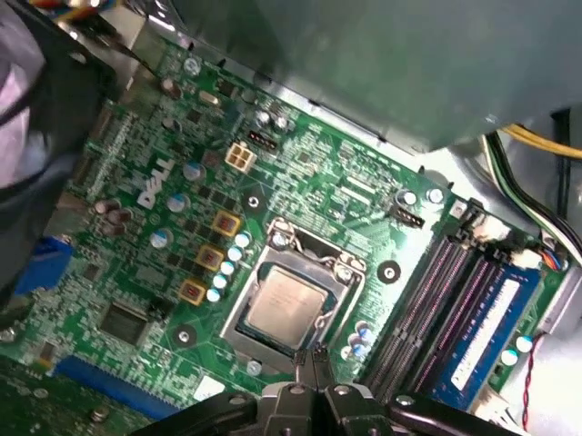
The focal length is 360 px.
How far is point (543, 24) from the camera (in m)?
0.066
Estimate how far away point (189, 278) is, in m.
0.173
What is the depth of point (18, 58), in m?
0.102
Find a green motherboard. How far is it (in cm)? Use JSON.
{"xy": [198, 165], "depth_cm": 17.0}
